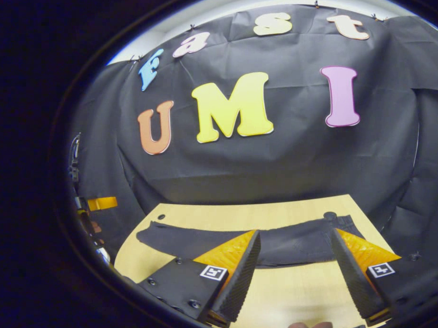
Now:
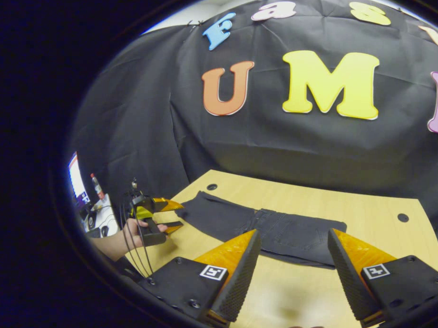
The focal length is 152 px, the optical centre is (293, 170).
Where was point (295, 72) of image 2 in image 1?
[201, 106]
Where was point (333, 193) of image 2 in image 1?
[259, 205]
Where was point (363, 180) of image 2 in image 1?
[282, 188]
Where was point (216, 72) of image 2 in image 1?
[147, 113]
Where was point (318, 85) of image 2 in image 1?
[219, 113]
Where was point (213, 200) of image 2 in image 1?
[162, 227]
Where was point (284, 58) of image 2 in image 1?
[192, 94]
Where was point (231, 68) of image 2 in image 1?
[157, 109]
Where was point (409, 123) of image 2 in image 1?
[305, 126]
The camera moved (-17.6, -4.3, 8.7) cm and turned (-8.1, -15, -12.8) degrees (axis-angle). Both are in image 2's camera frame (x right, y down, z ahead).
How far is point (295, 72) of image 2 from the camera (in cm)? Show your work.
Same point in image 1: (201, 106)
Lens distortion: too large to triangulate
Estimated depth ≈ 44.4 cm
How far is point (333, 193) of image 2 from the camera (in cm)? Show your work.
Same point in image 1: (259, 205)
Lens distortion: too large to triangulate
Estimated depth ≈ 64.3 cm
